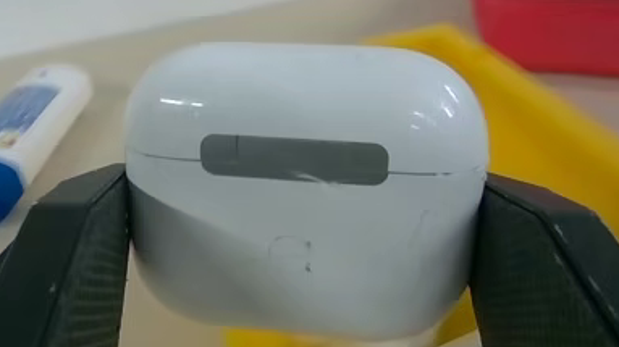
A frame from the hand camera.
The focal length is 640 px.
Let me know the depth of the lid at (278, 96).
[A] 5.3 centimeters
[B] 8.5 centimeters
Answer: [B]
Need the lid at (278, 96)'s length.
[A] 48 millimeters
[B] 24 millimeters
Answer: [A]
